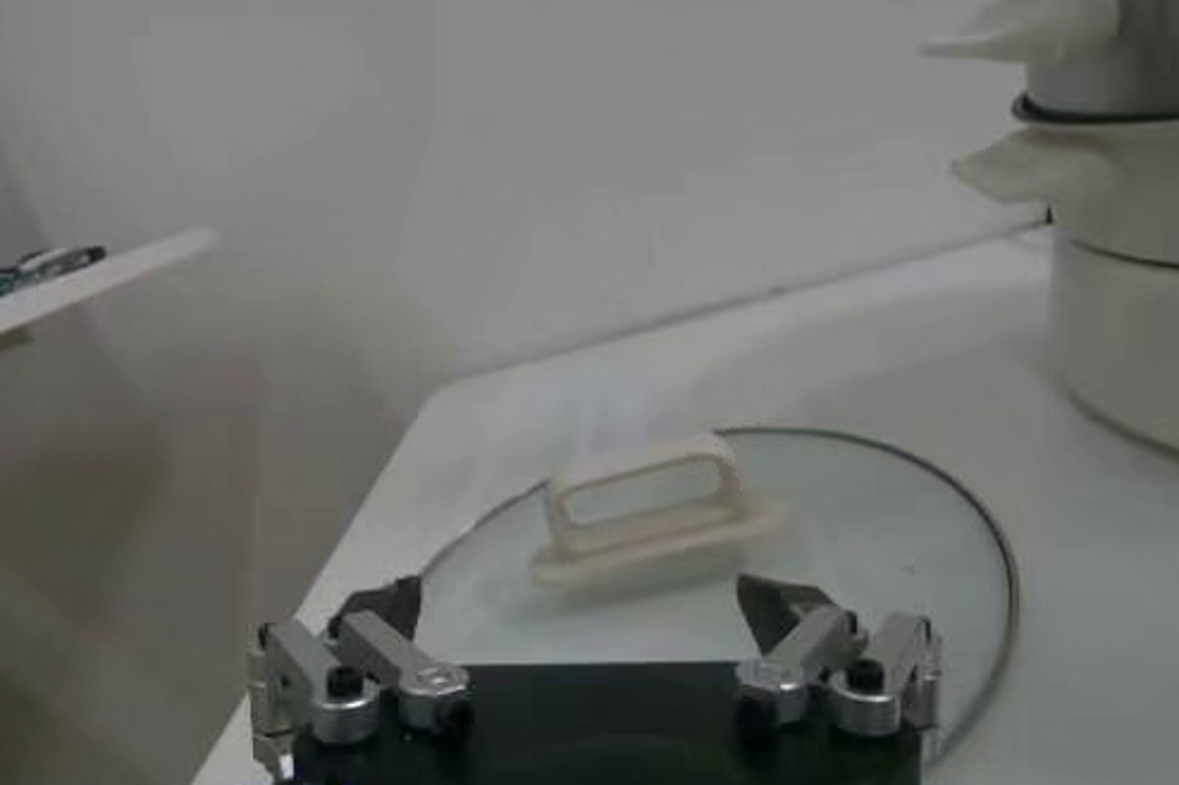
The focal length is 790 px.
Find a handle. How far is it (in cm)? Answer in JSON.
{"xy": [1044, 27], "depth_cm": 29.5}
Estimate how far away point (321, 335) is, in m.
0.760
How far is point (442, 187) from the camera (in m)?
0.694
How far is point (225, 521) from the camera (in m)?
0.857
